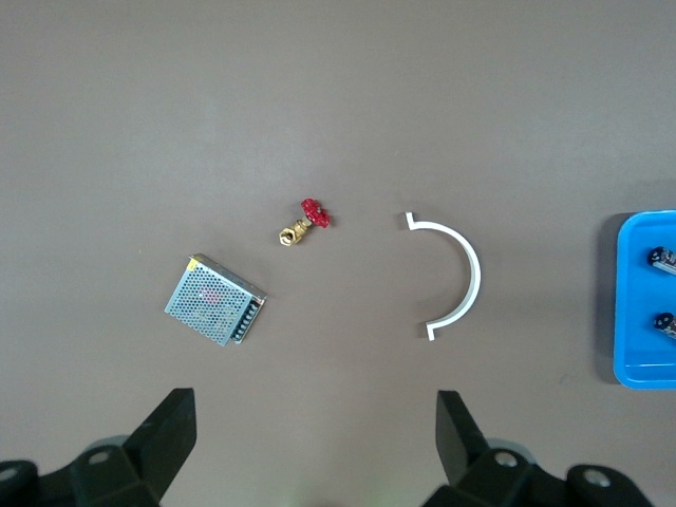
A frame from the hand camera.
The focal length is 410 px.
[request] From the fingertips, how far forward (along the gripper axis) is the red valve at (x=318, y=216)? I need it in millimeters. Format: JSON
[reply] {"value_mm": 435}
